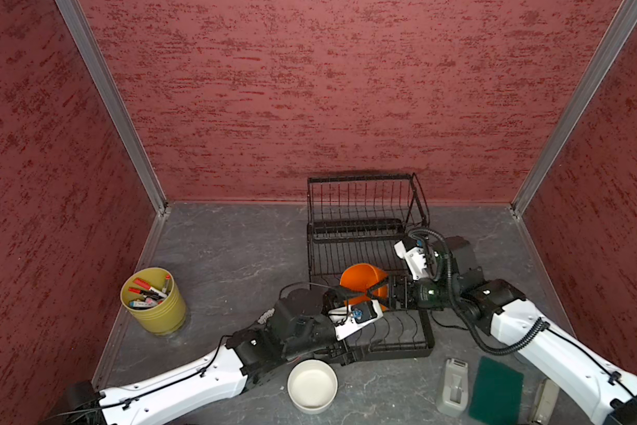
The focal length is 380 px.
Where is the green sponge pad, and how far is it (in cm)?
(496, 396), 85.2 cm
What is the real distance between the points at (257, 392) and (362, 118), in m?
0.74
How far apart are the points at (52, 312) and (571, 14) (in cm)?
128.9
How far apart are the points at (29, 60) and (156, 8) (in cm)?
27.5
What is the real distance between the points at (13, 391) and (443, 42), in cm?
112.9
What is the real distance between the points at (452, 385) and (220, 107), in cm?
89.7
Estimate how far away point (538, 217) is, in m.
1.18
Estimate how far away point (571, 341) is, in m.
0.50
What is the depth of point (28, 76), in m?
0.72
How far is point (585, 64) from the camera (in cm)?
92.0
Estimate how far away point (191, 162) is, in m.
1.15
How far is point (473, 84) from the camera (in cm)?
95.2
